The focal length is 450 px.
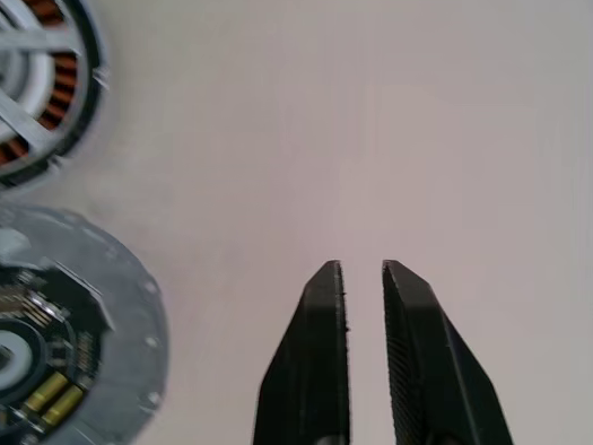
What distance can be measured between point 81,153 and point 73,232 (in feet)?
0.108

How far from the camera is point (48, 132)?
0.151 m

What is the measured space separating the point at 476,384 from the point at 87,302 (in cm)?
12.1

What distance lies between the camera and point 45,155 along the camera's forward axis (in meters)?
0.151

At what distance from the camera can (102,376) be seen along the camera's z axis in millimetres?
145

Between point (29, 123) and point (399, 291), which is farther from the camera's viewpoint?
point (29, 123)

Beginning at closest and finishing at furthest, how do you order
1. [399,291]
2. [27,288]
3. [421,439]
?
[421,439], [399,291], [27,288]

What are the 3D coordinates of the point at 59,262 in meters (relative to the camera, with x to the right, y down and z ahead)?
(-0.074, 0.012, 0.141)

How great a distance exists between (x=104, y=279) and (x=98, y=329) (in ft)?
0.052

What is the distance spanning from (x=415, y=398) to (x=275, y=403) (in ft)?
0.069

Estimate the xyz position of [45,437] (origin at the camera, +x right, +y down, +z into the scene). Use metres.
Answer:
(-0.075, 0.064, 0.136)

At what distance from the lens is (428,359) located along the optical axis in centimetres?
6.9

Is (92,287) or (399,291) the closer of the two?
(399,291)

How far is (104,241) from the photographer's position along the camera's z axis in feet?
0.490

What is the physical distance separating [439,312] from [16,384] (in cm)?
12.6

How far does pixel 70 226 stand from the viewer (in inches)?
5.66

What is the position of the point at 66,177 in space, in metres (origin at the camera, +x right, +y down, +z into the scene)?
(-0.080, -0.016, 0.157)

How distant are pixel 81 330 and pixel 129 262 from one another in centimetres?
2.5

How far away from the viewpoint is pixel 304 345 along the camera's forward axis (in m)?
0.072

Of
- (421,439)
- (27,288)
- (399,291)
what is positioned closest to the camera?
(421,439)

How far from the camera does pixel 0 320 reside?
133 millimetres

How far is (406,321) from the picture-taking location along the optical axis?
77mm
